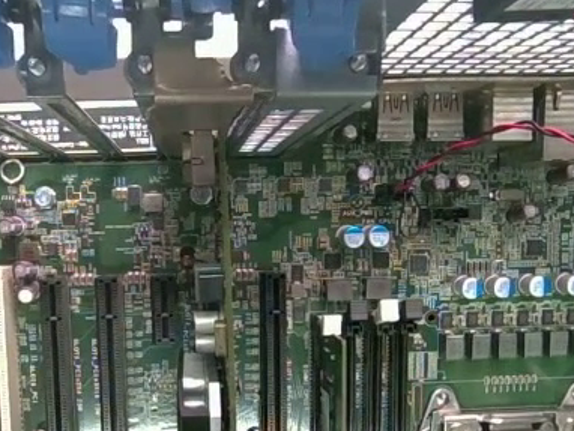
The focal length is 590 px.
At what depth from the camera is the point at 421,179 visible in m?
0.234

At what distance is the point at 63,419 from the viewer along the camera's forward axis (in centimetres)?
21.1

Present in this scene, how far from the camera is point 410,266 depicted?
9.24 inches

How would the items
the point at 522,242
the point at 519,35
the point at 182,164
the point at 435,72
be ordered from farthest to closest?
1. the point at 522,242
2. the point at 182,164
3. the point at 435,72
4. the point at 519,35

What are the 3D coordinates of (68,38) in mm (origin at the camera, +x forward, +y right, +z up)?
(100, -37, 30)

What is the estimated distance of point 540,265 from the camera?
24.4cm

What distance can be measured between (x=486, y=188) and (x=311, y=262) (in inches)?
2.87

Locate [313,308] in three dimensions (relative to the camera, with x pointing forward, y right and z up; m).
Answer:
(0.228, 0.010, -0.036)

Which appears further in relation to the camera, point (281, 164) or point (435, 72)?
point (281, 164)

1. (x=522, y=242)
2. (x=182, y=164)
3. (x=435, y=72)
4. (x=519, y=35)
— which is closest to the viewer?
(x=519, y=35)

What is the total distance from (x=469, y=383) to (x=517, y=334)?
26 millimetres

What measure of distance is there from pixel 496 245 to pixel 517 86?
62 millimetres

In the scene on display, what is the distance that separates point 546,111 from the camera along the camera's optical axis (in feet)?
0.698

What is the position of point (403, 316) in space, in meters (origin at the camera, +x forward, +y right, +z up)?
(0.218, 0.042, -0.037)

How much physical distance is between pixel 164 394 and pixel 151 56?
0.480 feet

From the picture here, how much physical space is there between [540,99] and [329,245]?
0.280 ft

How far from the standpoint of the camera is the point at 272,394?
22.3 centimetres

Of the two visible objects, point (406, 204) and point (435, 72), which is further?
point (406, 204)

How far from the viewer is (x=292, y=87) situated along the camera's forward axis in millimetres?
118

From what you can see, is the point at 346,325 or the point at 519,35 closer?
the point at 519,35

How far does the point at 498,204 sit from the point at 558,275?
37mm

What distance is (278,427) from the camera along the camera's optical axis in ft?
0.732

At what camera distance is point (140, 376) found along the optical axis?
8.56 inches
